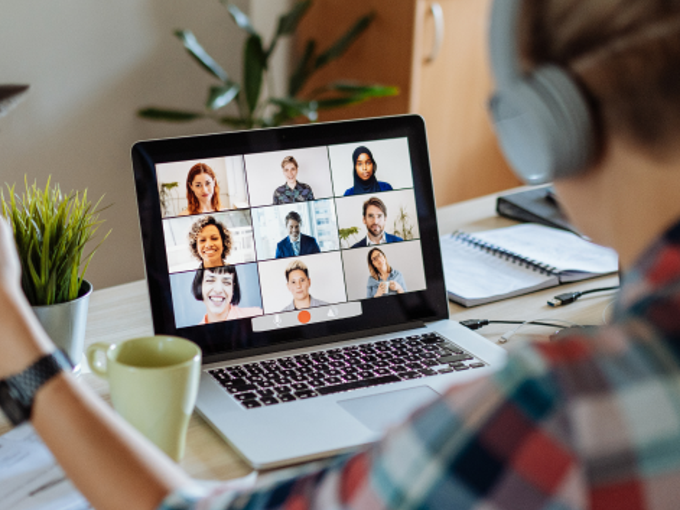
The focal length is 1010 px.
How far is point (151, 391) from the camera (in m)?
0.999
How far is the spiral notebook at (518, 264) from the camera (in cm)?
156.4
